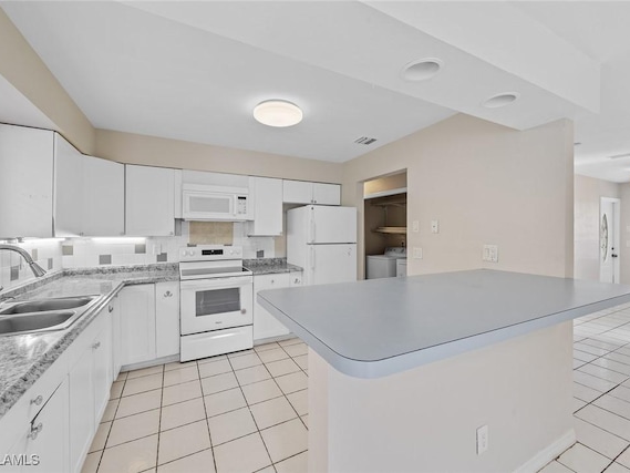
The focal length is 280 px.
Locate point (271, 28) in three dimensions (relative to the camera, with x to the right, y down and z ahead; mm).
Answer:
(-165, -797, 1088)

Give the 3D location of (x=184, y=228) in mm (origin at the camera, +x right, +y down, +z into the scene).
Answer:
(-1597, -96, 3487)

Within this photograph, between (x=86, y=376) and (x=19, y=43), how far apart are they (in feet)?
6.16

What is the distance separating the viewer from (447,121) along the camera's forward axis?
8.46 feet

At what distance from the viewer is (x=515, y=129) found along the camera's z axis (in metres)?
2.03

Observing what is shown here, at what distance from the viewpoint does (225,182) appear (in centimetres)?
351

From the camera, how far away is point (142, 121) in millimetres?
2769

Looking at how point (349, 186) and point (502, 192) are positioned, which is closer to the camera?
point (502, 192)

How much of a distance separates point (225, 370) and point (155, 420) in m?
0.79

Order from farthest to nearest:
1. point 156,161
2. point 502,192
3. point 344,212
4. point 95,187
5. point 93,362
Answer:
point 344,212
point 156,161
point 95,187
point 502,192
point 93,362

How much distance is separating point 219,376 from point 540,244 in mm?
2851

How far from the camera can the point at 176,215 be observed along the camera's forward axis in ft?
10.6

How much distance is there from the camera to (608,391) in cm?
240

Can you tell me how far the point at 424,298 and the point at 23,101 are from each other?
2426mm

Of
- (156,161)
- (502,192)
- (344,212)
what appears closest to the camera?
(502,192)

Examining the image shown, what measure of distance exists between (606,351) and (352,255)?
3059mm

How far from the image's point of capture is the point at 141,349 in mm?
2797

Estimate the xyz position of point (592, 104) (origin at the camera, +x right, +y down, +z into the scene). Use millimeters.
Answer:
(1685, -799, 1708)

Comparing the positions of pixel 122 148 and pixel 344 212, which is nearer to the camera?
pixel 122 148

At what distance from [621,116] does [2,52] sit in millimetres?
4339

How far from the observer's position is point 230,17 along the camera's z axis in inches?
40.9

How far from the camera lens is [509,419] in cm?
148
